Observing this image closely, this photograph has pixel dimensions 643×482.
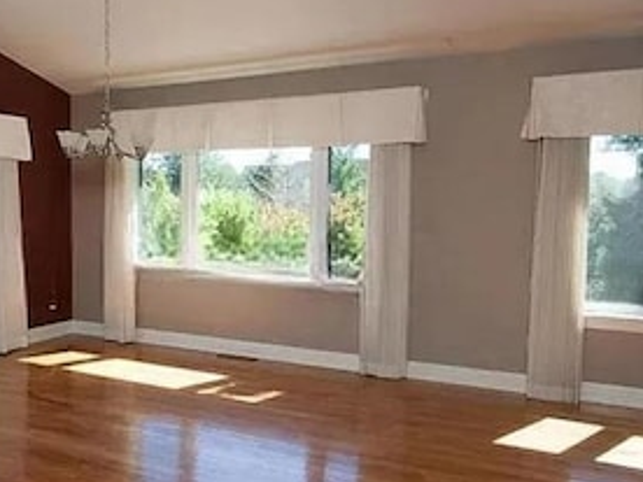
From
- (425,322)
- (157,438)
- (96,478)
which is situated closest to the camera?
(96,478)

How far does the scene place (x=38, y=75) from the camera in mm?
6450

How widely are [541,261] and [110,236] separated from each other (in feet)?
12.0

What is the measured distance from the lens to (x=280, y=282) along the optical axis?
20.6 ft

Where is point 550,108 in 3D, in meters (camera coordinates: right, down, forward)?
(1.47, -0.88, 5.36)

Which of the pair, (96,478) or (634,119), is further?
(634,119)

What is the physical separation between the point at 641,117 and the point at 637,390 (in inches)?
70.1

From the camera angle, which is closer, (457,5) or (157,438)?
(157,438)

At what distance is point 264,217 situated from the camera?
6454 millimetres

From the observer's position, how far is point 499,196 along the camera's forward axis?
5629 mm

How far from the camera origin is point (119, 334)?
672cm

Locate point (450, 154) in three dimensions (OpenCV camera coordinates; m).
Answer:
(0.90, -0.63, 5.74)

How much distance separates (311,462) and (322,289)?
2416mm

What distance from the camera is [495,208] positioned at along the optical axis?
5.65 metres

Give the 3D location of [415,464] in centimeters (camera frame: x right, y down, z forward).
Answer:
(46, 117, 396)

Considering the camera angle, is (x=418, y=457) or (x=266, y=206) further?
(x=266, y=206)

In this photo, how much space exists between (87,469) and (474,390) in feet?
10.2

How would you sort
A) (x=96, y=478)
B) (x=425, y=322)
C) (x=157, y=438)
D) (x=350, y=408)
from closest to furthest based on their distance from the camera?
(x=96, y=478)
(x=157, y=438)
(x=350, y=408)
(x=425, y=322)

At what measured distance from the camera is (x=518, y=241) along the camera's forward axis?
18.4 ft

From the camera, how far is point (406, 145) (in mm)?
5780

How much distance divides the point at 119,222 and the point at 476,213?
3121 millimetres

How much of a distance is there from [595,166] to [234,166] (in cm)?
278

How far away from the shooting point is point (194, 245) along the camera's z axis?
21.9 ft
